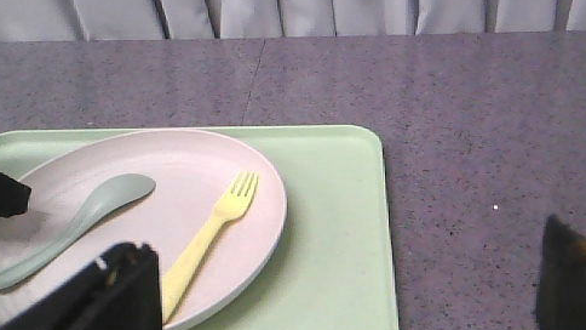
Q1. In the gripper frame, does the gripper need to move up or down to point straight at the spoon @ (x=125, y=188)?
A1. Down.

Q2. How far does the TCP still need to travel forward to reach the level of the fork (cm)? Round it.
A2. Roughly 32 cm.

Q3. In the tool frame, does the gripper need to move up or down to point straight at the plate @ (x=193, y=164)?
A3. Down.

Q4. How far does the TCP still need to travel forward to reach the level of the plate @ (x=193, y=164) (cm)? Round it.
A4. Roughly 37 cm.

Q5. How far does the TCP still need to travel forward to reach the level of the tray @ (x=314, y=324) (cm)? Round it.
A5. Roughly 22 cm.

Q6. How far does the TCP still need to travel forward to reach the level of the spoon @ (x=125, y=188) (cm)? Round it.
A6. Roughly 34 cm.

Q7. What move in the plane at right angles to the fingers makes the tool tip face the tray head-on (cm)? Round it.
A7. 2 cm left and 19 cm down.

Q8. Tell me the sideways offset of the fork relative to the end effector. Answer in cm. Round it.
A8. 9 cm left.

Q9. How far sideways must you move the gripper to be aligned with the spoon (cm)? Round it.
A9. 17 cm left.

